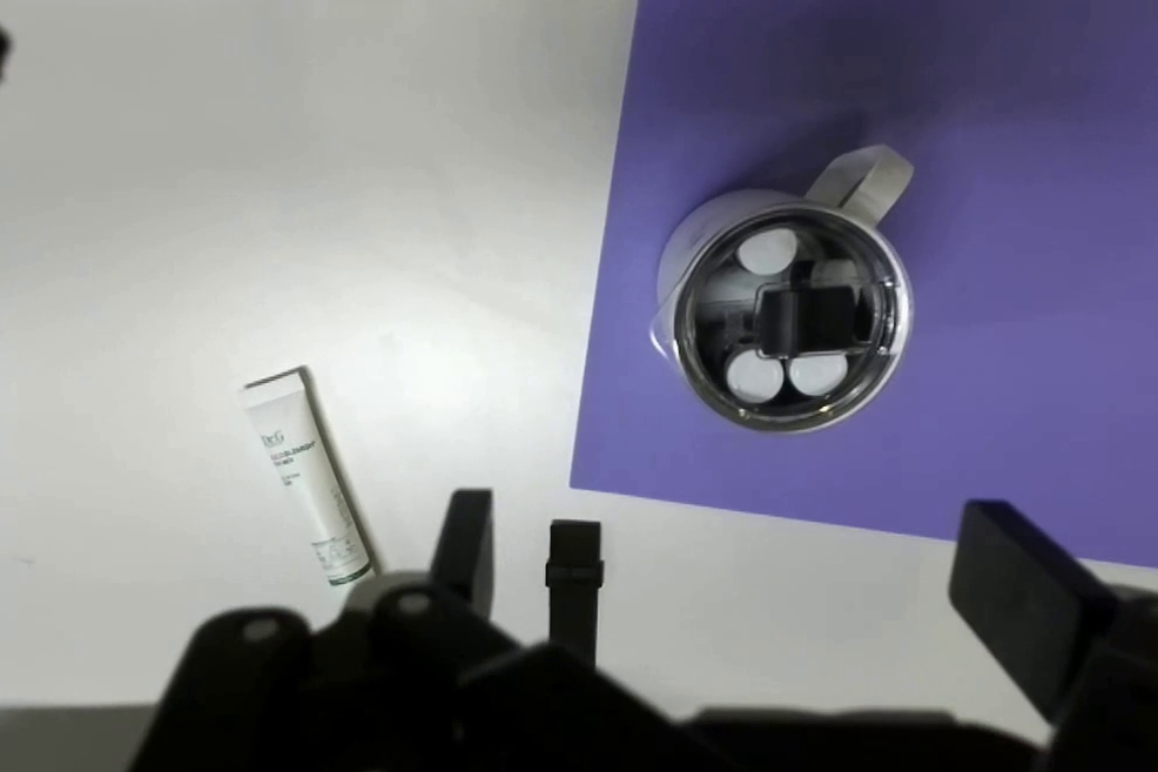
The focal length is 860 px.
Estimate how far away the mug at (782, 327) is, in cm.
32.0
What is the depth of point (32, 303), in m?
0.422
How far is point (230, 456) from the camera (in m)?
0.445
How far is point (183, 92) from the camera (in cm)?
38.9
